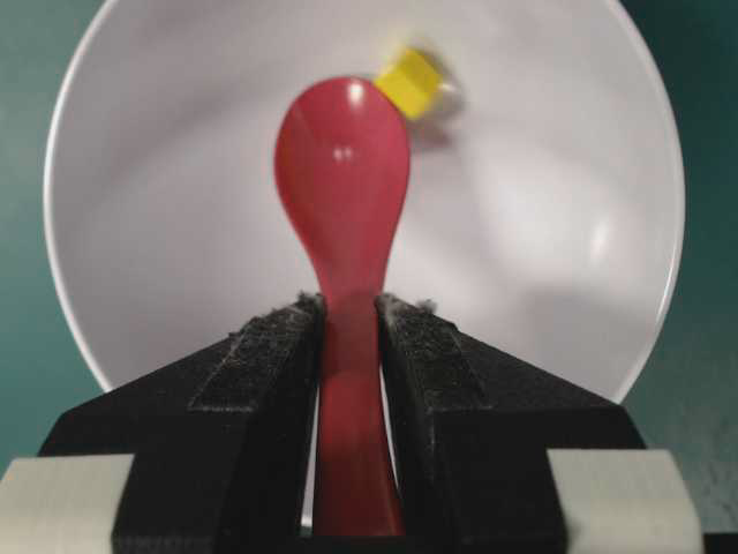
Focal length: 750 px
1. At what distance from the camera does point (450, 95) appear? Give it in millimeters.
237 mm.
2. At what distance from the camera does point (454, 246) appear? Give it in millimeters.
247 mm.
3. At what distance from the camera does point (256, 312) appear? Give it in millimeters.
250 mm.
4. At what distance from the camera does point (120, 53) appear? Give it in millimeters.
209 mm.
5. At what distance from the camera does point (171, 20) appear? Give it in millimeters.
211 mm.
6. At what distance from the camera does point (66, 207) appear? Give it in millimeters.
211 mm.
